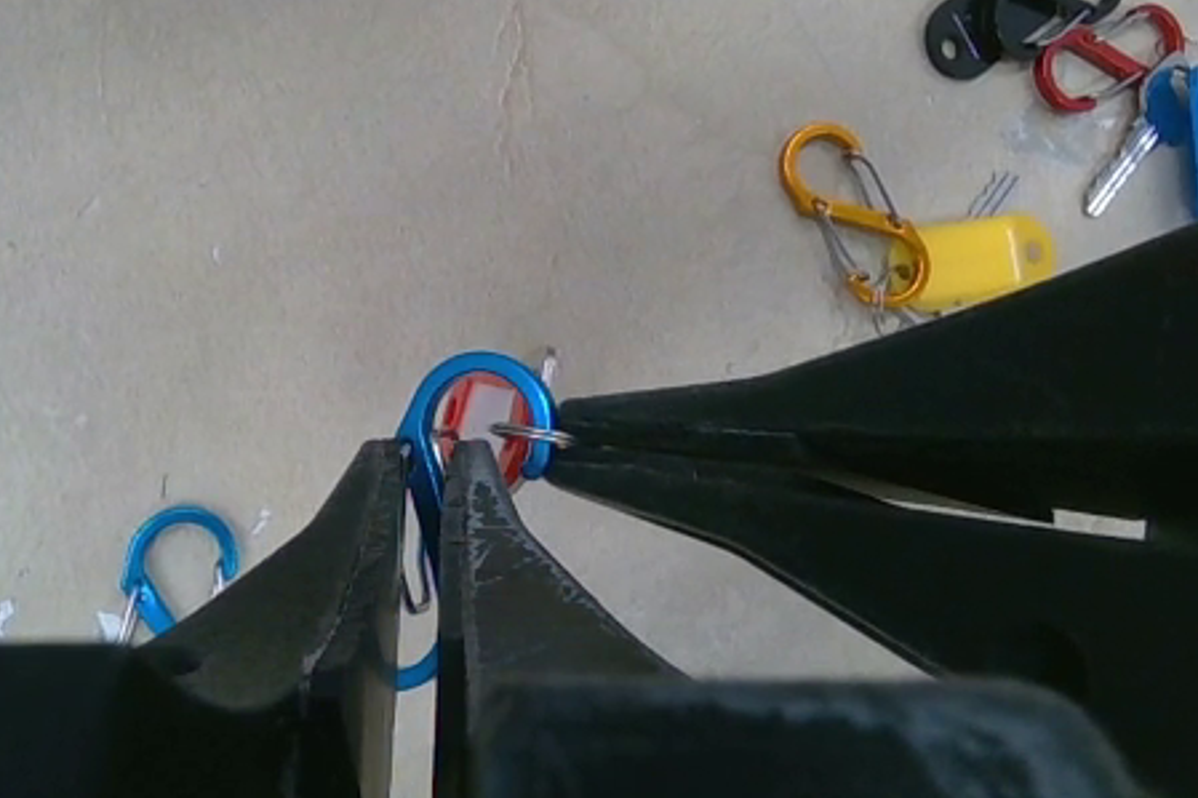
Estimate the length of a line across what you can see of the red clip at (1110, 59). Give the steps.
True size: about 1.9 cm
Opposite edges: (1090, 27), (1125, 84)
Size in pixels = sqrt((1125 - 1090)^2 + (84 - 27)^2) = 67 px
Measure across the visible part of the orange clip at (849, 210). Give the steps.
True size: about 5.2 cm
Opposite edges: (798, 130), (908, 300)
Size in pixels = sqrt((908 - 798)^2 + (300 - 130)^2) = 202 px
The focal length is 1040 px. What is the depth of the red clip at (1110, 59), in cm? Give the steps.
Distance = focal length * true size / size in pixels = 1040 * 1.9 / 67 = 29.5 cm
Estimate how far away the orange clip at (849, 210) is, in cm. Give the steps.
Distance = focal length * true size / size in pixels = 1040 * 5.2 / 202 = 26.8 cm
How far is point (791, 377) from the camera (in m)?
0.116
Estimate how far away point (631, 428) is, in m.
0.136
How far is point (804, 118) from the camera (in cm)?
26.6
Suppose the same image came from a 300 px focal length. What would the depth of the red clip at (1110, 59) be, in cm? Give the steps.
Distance = focal length * true size / size in pixels = 300 * 1.9 / 67 = 8.5 cm
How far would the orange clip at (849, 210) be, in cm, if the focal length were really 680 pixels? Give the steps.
Distance = focal length * true size / size in pixels = 680 * 5.2 / 202 = 17.5 cm
